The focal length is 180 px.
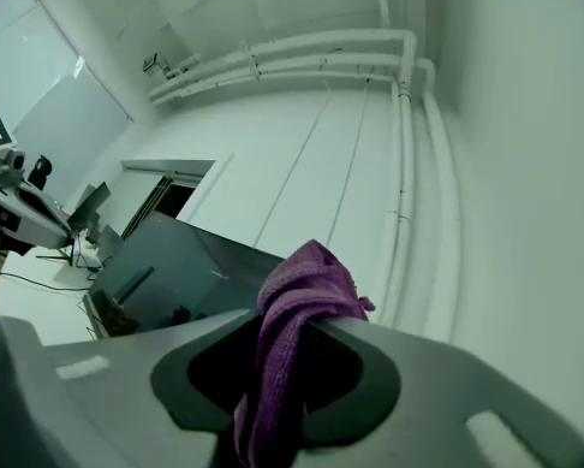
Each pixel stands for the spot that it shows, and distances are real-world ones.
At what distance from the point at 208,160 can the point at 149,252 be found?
1.052 metres

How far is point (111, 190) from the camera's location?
1886mm

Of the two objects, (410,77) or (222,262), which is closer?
(222,262)

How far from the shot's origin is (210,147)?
51.48 inches

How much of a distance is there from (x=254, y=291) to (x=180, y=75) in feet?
9.046

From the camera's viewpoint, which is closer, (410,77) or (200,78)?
(410,77)

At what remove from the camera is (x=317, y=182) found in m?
0.890

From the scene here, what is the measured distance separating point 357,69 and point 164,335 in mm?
1868

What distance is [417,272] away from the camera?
605 millimetres

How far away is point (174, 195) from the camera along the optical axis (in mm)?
1610

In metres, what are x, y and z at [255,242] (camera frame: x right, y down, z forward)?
(-0.167, 0.040, 0.820)

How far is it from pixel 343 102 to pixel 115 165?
3.190 metres

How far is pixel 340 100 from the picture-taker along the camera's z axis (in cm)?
120.2

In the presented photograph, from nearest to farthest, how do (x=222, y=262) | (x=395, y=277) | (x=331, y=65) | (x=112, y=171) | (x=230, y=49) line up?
(x=222, y=262) < (x=395, y=277) < (x=331, y=65) < (x=230, y=49) < (x=112, y=171)

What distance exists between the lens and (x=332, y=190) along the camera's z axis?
2.780ft

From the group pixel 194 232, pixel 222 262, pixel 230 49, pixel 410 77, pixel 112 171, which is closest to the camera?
pixel 222 262

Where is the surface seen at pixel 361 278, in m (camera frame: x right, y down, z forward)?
(0.254, 0.165, 0.651)

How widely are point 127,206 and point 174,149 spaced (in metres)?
0.853

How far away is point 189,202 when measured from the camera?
3.346 ft

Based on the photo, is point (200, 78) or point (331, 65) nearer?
point (331, 65)

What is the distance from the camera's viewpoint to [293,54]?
1.230 metres

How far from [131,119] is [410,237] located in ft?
12.039

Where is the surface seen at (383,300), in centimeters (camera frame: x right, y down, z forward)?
(28.1, 20.5, 52.1)
